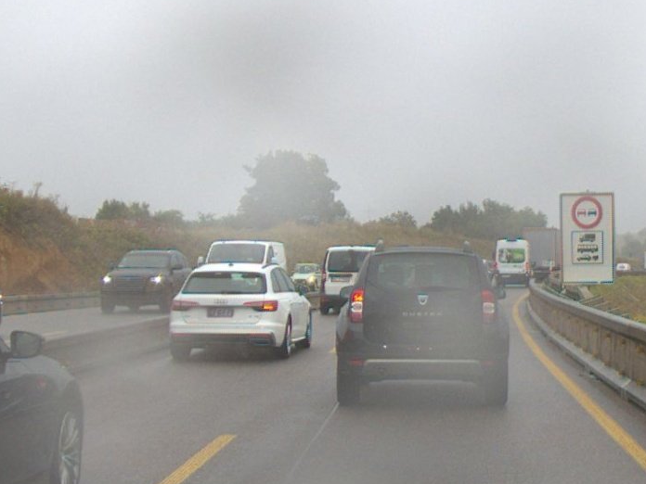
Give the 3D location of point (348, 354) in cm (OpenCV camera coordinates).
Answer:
(26, 107, 1484)

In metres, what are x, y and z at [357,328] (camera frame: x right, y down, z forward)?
(0.36, 0.82, 14.92)

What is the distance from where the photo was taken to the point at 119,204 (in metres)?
22.0

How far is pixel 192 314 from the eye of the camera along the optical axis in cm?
2212

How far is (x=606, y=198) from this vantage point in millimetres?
33991

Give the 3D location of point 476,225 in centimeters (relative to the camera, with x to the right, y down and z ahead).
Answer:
(354, -35, 3435)

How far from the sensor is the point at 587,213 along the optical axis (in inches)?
1339

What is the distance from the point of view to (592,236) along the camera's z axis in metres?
34.0

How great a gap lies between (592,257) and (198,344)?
14386 mm

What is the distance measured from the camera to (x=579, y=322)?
897 inches

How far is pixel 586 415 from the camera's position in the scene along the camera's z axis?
47.9ft

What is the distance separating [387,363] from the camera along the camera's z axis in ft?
48.7

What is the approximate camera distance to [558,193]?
34.1 m
